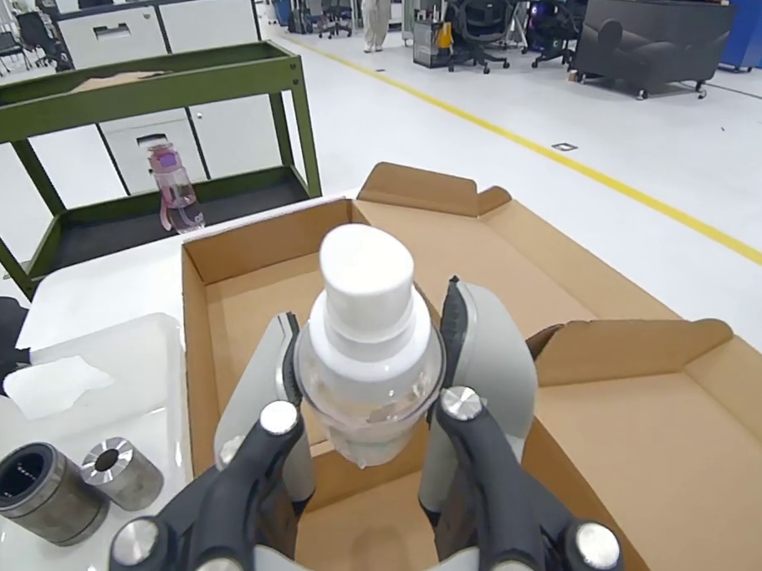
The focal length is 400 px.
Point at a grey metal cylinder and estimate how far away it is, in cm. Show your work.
Position in the image: (39, 489)
Opposite edges: (28, 529), (69, 459)
Span in pixels = sqrt((69 - 28)^2 + (529 - 459)^2) = 81 px
True span: about 5.5 cm
Distance = focal length * true span / span in pixels = 400 * 5.5 / 81 = 27.2 cm
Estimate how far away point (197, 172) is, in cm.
182.4
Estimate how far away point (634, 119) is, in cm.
262.2
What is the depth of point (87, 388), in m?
0.342
